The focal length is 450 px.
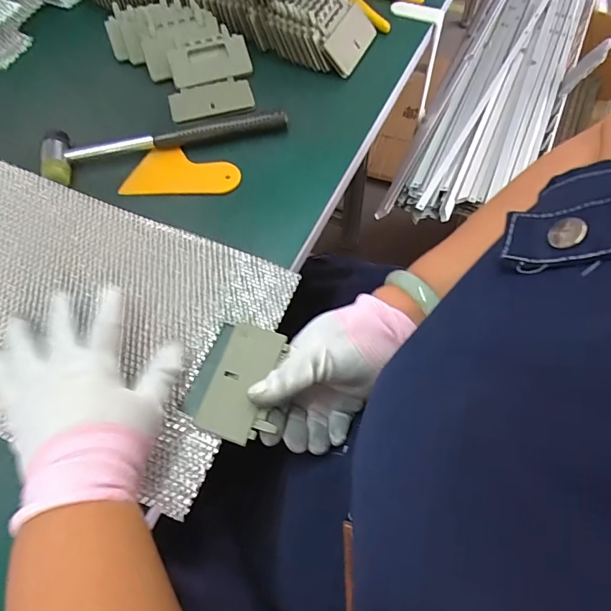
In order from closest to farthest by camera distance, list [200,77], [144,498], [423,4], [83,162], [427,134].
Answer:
[144,498], [83,162], [200,77], [423,4], [427,134]

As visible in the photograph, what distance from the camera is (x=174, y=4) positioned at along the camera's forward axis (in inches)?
19.55

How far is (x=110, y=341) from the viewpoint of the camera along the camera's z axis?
31.0cm

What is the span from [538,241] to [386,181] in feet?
4.073

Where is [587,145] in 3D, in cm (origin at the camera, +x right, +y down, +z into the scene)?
(20.1, -11.4, 31.8)

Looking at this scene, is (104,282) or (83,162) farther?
(83,162)

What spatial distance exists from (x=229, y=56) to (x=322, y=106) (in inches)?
4.48

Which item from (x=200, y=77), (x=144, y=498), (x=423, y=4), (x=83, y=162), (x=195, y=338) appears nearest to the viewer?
(x=144, y=498)

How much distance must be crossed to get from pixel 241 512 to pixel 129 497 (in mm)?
142

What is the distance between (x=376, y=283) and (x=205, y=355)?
0.760ft

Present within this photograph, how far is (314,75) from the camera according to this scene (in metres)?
0.500

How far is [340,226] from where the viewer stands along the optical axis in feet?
3.848

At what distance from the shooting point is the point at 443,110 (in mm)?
636

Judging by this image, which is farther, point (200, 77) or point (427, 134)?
point (427, 134)

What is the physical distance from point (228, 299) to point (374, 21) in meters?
0.382

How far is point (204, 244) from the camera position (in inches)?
15.03

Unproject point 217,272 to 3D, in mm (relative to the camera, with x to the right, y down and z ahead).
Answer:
(-74, -28, 375)

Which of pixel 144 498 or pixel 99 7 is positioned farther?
pixel 99 7

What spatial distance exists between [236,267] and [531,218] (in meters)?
0.237

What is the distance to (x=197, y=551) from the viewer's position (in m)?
0.355

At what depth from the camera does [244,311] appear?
361mm

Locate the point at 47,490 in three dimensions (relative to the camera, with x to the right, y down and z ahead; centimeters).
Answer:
(-13.4, 9.6, 23.2)

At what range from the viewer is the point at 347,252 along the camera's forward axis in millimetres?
1222
